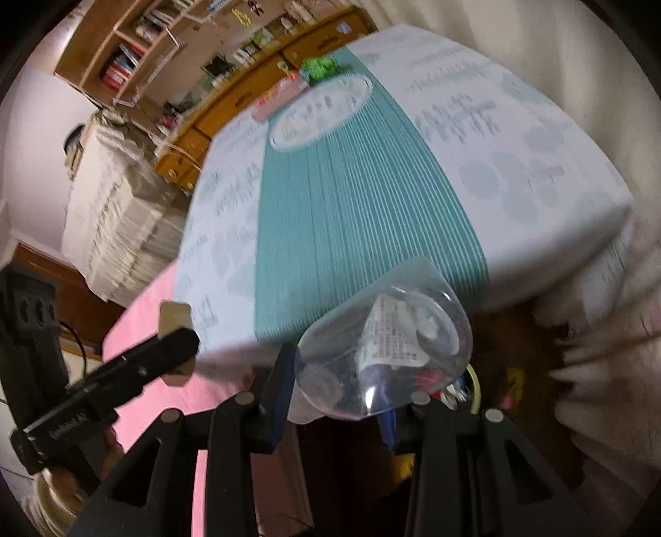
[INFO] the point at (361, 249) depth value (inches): 8.8
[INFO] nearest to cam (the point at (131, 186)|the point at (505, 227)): point at (505, 227)
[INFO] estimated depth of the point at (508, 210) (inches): 6.3
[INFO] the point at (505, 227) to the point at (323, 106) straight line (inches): 13.8
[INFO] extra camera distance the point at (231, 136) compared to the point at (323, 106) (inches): 7.6
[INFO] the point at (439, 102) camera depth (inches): 9.0
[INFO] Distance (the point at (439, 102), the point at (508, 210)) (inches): 6.9
